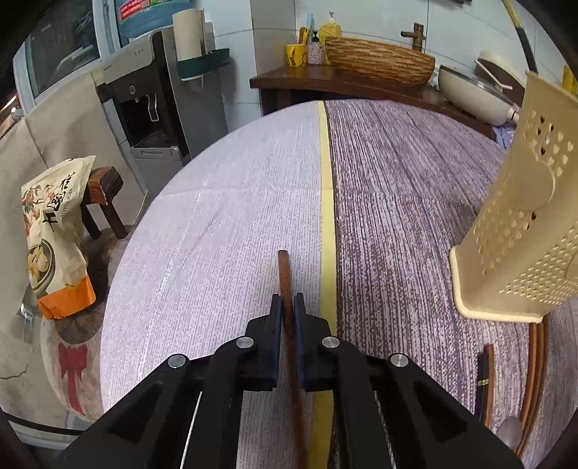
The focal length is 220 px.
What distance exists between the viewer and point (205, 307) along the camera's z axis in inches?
5.26

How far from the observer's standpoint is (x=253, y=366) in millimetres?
67

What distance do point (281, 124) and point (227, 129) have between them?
688 millimetres

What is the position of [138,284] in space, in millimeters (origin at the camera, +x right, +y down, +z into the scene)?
(-119, 33, 145)

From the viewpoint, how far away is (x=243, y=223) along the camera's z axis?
17.4 centimetres

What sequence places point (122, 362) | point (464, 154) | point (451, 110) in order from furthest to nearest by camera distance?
1. point (451, 110)
2. point (464, 154)
3. point (122, 362)

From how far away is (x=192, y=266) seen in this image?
0.153 meters

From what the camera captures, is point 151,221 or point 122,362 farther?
point 151,221

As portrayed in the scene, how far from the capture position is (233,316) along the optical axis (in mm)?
130

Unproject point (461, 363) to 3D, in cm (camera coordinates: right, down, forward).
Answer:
(11.5, 8.0, 9.6)

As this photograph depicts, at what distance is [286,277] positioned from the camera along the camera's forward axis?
0.135 m

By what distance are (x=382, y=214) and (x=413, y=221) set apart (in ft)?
0.096

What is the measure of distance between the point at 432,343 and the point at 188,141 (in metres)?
0.800

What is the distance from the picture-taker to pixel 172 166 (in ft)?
2.252

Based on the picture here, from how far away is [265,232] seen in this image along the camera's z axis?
0.550ft

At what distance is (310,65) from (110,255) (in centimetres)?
93.9

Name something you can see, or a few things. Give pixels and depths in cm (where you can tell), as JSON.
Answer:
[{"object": "brown wooden chopstick", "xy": [284, 273], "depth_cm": 13.7}, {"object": "cream utensil holder", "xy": [520, 223]}, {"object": "snack bag", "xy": [54, 235]}]

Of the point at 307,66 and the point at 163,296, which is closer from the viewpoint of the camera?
the point at 163,296
